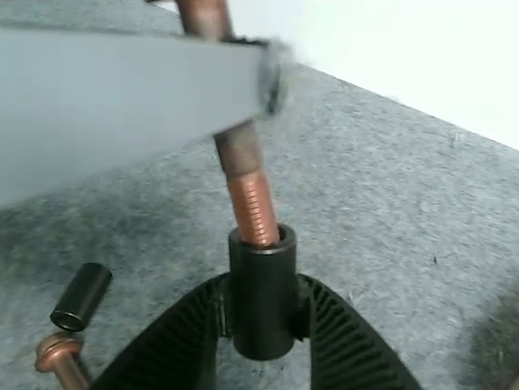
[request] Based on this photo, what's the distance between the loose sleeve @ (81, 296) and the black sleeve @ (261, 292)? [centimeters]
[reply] 14.3 centimeters
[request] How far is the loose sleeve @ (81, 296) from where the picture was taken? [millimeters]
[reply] 209 millimeters
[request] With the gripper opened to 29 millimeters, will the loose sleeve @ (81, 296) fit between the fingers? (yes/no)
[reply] Yes
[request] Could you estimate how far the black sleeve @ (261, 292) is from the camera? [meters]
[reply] 0.108 meters
